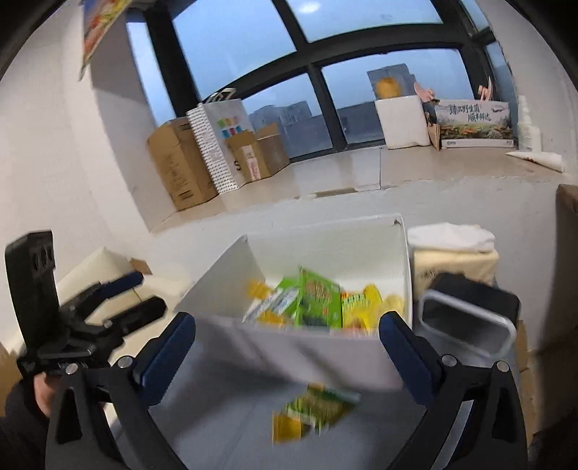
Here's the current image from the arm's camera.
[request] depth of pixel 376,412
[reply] It's 17.9 centimetres away.
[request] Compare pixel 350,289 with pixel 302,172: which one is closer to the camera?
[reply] Pixel 350,289.
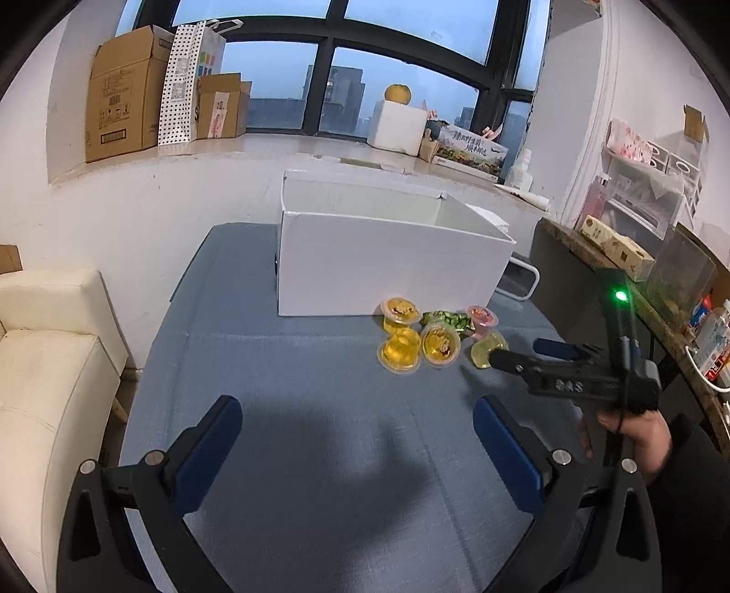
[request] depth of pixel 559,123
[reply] It's 57.9 centimetres away.
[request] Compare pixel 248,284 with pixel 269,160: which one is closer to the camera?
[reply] Pixel 248,284.
